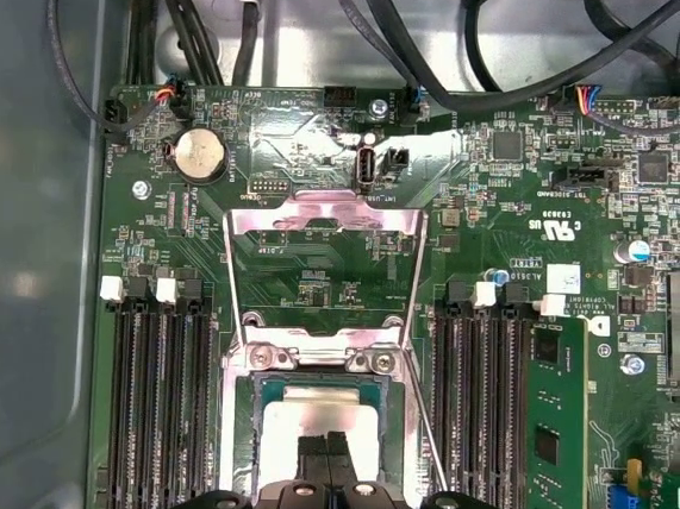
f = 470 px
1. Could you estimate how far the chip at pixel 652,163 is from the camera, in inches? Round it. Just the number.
7
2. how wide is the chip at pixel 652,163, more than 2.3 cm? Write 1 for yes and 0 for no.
0
